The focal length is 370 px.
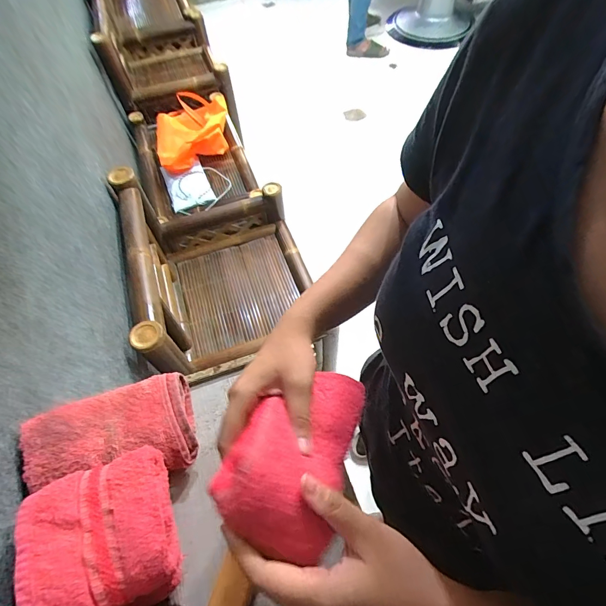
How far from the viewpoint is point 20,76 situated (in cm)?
73.2

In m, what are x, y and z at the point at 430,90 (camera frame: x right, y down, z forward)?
(0.817, -1.357, 2.383)

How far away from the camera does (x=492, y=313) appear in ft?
0.63

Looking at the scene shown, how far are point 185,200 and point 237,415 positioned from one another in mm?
1178

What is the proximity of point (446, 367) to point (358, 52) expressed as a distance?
8.762 ft

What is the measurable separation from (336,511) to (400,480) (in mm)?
193

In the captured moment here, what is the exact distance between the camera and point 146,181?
1348 millimetres

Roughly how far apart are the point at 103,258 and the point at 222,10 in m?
2.04

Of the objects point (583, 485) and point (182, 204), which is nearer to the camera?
point (583, 485)

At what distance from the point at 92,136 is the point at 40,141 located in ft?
1.27

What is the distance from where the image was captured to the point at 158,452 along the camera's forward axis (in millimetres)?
397

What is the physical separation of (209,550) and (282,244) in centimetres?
101.7

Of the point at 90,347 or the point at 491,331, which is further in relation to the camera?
the point at 90,347

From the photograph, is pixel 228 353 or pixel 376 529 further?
pixel 228 353

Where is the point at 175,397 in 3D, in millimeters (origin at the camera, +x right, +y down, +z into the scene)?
(-150, 112, 440)

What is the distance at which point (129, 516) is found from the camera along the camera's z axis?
0.34 m

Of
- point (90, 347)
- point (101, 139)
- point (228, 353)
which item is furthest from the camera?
point (101, 139)

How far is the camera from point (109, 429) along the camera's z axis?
1.390 ft

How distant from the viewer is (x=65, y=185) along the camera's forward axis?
768 mm

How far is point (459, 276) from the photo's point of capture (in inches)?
8.26

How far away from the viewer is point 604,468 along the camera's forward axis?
157 millimetres

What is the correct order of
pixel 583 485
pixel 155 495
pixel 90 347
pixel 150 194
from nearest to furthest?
1. pixel 583 485
2. pixel 155 495
3. pixel 90 347
4. pixel 150 194

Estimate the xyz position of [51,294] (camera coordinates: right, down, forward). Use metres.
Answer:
(-0.396, -0.013, 0.588)
